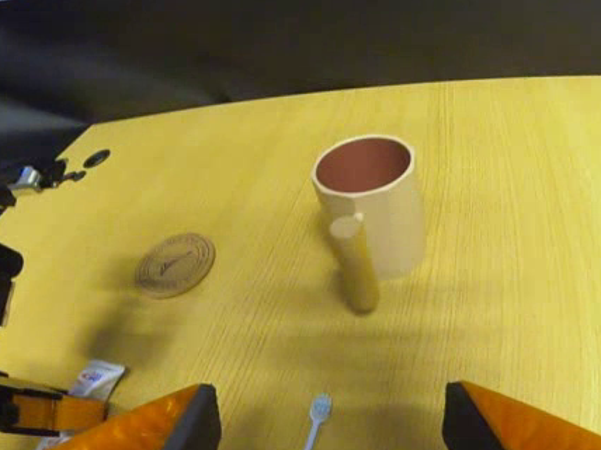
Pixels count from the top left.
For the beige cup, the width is 2.6 in.
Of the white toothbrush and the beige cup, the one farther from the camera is the beige cup.
